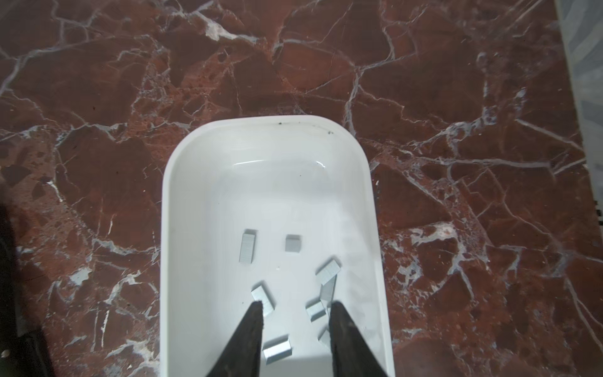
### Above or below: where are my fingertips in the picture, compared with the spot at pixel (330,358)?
Above

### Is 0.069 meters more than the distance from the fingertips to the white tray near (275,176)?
No

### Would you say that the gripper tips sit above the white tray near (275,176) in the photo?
No

